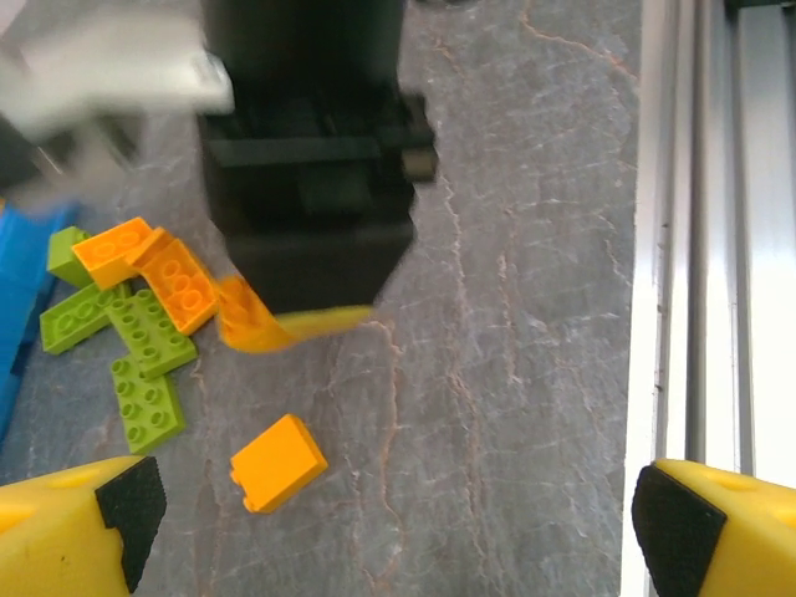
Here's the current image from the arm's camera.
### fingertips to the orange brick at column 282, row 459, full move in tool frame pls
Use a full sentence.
In the end effector's frame, the offset from the fingertips to the orange brick at column 282, row 459 is 57 mm to the left, 106 mm down and 114 mm forward.

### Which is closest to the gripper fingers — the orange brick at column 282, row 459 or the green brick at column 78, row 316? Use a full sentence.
Measured against the orange brick at column 282, row 459 and the green brick at column 78, row 316, the gripper tips sit closer to the orange brick.

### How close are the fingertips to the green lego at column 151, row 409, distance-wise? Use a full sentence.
Distance from the claw tips to the green lego at column 151, row 409 is estimated at 240 mm.

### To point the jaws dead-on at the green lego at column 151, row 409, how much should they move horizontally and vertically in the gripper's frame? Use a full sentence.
To line the gripper up with the green lego at column 151, row 409 in its own frame, it should move 145 mm to the left and 110 mm down.

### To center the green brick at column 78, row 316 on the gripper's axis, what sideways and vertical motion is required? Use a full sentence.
Aligning the claw with the green brick at column 78, row 316 in the gripper's own frame takes 217 mm to the left and 82 mm down.

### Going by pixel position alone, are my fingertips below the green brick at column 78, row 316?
Yes.

